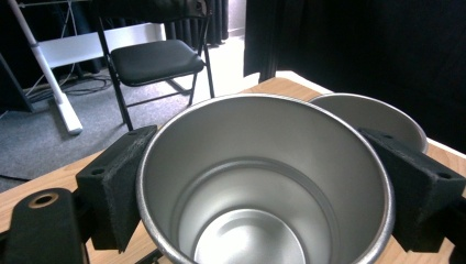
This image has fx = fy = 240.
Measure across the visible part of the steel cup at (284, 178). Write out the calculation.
True size ≈ 7.5 cm
Edge pixels: (136, 178), (388, 178)
Size in pixels = 388 - 136 = 252 px
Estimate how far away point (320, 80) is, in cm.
134.9
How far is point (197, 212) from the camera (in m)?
0.103
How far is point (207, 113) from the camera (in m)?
0.095
